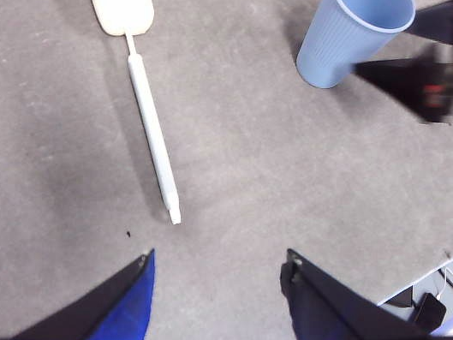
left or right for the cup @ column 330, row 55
right
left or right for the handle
left
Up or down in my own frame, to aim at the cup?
up
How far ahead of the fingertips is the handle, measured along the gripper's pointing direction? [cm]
22.5 centimeters
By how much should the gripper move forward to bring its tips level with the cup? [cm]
29.8 centimeters
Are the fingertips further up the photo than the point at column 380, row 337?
yes
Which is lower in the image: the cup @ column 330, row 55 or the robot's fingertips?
the robot's fingertips
